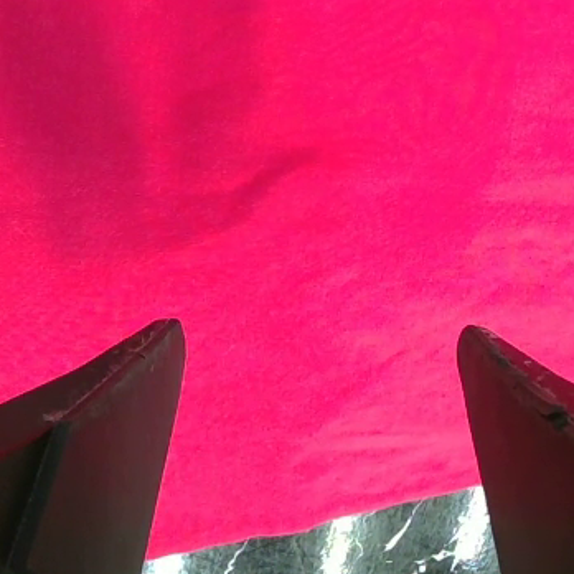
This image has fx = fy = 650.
**Robot, how far forward along the gripper's axis is the red cloth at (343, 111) from your fingertips in centimeters? Write numbers in words.**
Six centimetres

